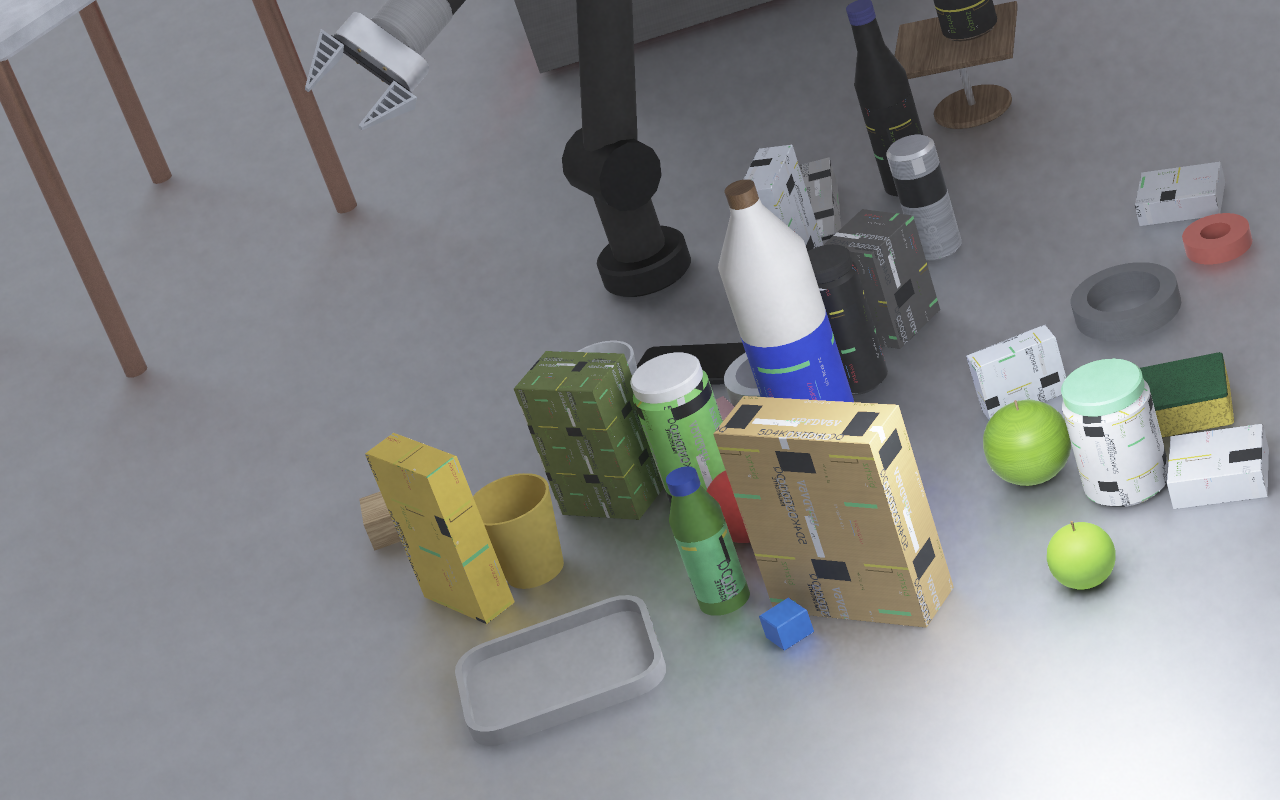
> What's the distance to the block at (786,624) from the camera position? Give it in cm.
276
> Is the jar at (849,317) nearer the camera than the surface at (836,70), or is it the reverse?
jar at (849,317)
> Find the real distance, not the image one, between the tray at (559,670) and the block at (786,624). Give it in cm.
23
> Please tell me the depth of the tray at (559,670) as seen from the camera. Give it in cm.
285
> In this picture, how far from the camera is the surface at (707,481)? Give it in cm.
299
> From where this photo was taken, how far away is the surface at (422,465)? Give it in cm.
288
